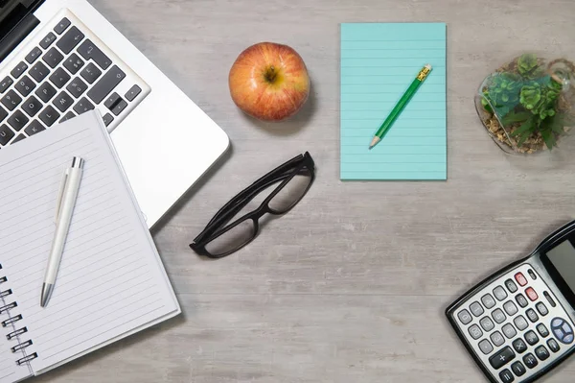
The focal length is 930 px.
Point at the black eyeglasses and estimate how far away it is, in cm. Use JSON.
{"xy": [248, 222], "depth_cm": 90.3}
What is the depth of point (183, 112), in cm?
88.4
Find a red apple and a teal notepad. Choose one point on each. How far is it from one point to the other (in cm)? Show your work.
Red apple: at (269, 82), depth ≈ 85.4 cm
Teal notepad: at (379, 96), depth ≈ 89.6 cm
Difference across the image ≈ 10.5 cm
Depth difference = 89.6 - 85.4 = 4.2 cm
Total distance = √(difference across the image² + depth difference²) = √(10.5² + 4.2²) = 11.3 cm
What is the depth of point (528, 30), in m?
0.900
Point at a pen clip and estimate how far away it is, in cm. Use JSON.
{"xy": [60, 196], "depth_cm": 87.5}
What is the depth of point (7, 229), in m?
0.881
